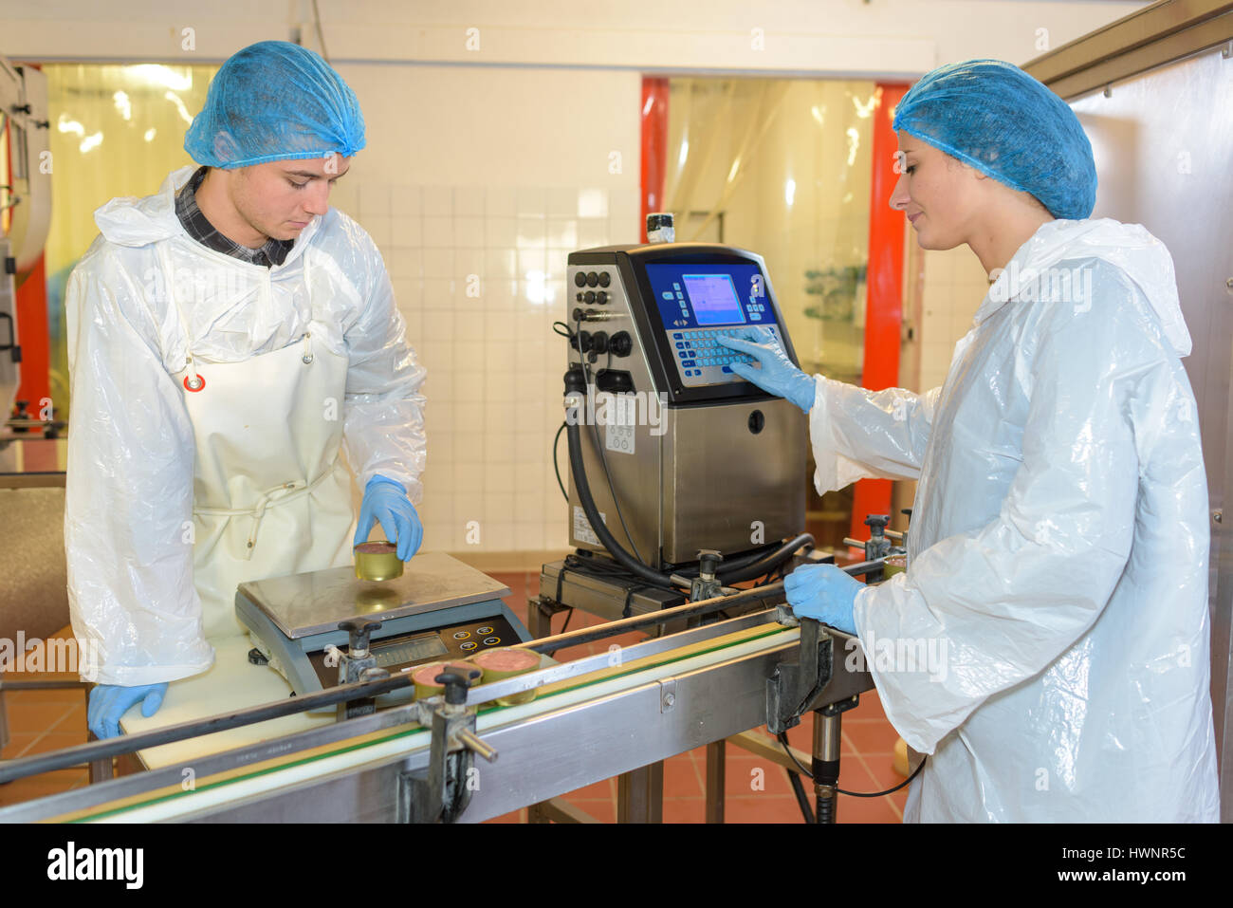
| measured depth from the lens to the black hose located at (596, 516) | 1.92 m |
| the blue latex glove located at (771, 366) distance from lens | 1.89 m |
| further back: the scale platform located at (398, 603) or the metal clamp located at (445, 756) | The scale platform |
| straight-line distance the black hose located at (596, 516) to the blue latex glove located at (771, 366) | 0.33 m |
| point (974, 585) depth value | 1.35 m |
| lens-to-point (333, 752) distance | 1.24 m |
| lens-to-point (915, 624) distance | 1.39 m |
